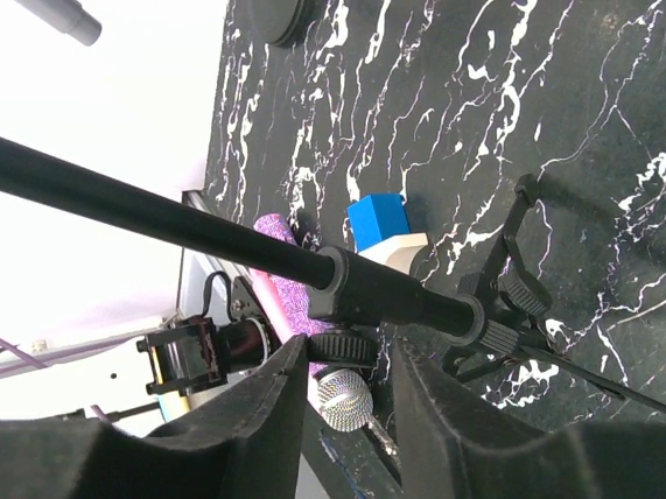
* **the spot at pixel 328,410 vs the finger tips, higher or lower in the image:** lower
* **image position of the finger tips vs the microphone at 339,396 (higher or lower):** higher
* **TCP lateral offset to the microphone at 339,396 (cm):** left by 1.2
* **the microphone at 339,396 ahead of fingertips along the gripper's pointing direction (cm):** 10.7
